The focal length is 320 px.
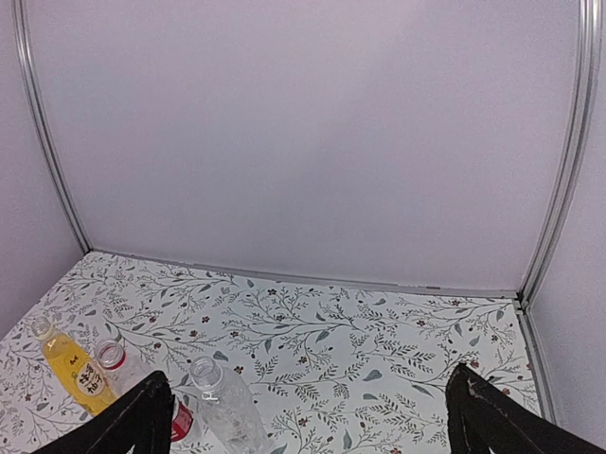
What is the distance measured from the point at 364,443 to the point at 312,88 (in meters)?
0.54

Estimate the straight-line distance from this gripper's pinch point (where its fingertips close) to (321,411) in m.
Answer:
0.39

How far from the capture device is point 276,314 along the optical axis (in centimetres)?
59.4

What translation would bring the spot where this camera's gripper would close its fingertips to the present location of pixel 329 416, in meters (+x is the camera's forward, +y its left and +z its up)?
(0.314, -0.036, -0.223)

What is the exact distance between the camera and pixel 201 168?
61.8 cm

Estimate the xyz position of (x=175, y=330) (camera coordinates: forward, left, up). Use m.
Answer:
(0.564, 0.247, -0.202)

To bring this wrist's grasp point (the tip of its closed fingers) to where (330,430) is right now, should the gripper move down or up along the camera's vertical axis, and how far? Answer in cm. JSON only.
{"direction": "down", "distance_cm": 23.5}

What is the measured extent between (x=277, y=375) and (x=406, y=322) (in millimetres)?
247

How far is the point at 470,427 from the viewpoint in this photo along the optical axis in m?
0.08

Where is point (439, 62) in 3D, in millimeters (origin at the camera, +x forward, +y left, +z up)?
(422, -208, 249)

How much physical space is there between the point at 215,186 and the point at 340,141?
270mm

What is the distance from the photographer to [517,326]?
0.49 m

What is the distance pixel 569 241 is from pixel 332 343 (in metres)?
0.47

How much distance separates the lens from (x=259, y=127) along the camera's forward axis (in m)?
0.55

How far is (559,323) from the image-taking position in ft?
1.44

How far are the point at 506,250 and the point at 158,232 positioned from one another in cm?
78.1

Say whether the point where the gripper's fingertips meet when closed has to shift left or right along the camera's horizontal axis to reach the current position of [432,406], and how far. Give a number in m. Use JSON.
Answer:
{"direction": "right", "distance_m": 0.187}

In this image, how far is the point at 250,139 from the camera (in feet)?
1.85

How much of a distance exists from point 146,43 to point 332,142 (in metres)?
0.41

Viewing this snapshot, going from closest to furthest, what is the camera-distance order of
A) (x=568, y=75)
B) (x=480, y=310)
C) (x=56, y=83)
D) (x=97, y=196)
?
1. (x=568, y=75)
2. (x=480, y=310)
3. (x=56, y=83)
4. (x=97, y=196)

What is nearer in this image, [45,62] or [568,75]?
[568,75]

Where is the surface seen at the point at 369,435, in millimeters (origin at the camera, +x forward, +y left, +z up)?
(374, -90, -290)

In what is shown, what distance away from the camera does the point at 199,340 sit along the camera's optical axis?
54.3cm

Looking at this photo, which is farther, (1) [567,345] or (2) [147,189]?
(2) [147,189]

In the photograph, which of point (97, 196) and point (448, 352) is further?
point (97, 196)

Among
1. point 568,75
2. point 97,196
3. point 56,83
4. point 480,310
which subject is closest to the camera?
point 568,75

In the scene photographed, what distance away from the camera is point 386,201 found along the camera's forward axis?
0.56m
